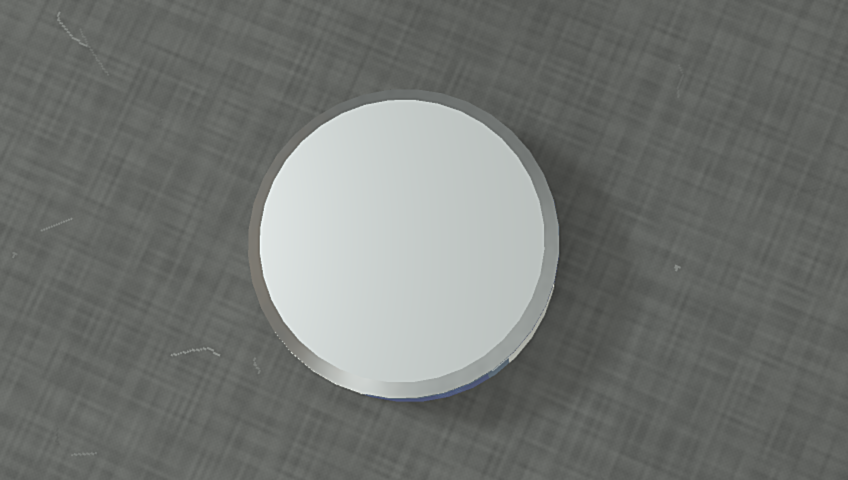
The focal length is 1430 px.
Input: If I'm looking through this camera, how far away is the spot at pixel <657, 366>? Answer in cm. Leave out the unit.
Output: 40.9
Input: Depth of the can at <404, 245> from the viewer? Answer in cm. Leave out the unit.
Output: 38.4
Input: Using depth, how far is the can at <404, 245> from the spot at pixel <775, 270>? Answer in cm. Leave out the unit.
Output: 11.0
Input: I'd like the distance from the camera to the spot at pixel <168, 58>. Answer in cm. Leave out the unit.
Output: 43.3
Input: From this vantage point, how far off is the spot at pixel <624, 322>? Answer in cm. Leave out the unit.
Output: 41.1
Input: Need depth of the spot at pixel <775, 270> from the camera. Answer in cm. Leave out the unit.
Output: 41.1
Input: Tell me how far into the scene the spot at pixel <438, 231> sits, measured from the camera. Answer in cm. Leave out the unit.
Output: 38.4
